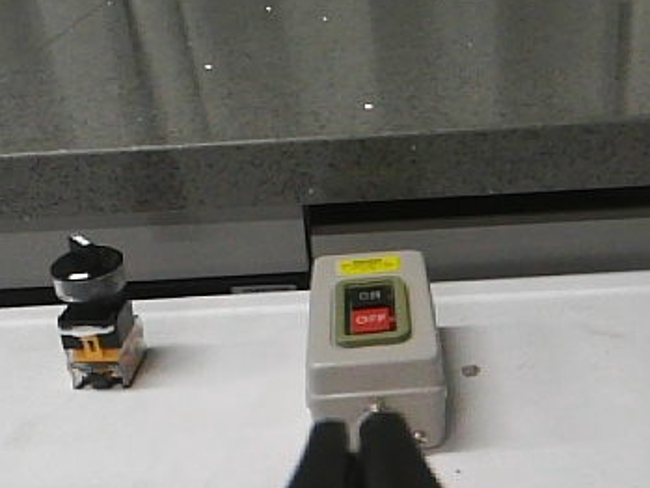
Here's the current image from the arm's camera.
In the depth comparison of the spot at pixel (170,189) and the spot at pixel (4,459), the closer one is the spot at pixel (4,459).
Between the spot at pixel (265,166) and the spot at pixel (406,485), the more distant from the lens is the spot at pixel (265,166).
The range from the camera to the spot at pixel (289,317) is 52cm.
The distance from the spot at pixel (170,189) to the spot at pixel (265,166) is 5cm.
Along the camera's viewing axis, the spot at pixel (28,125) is 55cm out.
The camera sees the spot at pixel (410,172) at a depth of 50cm.
